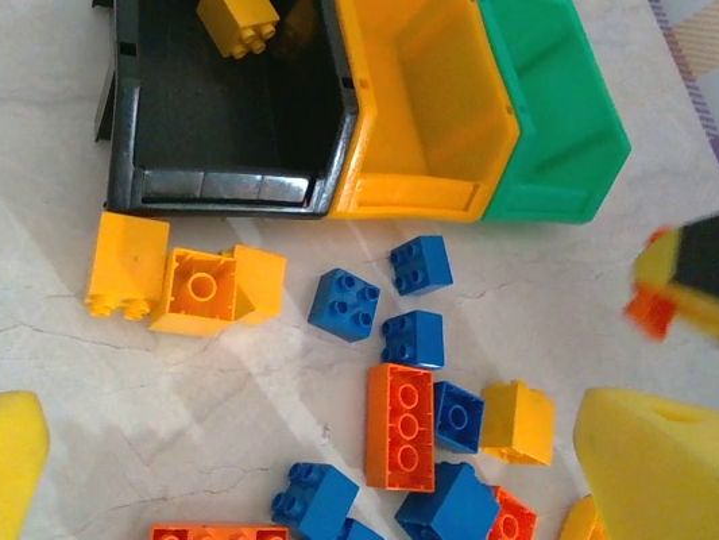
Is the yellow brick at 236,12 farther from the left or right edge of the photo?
Right
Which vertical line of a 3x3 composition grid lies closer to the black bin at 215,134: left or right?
Left
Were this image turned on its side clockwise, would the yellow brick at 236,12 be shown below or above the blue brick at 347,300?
Above
